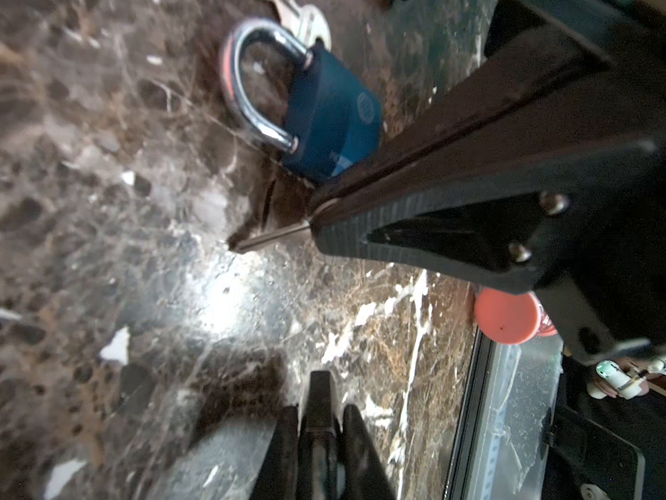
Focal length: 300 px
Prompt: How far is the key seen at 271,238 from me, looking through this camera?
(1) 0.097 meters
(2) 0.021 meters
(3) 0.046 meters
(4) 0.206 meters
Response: 1

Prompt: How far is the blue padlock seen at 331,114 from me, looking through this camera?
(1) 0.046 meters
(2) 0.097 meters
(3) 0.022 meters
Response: 2

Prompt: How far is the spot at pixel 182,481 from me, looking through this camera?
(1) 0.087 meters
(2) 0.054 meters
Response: 1

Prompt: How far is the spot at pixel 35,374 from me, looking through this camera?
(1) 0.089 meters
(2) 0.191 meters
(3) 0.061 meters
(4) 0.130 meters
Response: 3

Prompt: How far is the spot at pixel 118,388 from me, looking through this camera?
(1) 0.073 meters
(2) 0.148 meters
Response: 1

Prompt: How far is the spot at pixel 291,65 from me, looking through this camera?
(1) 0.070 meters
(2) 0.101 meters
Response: 2

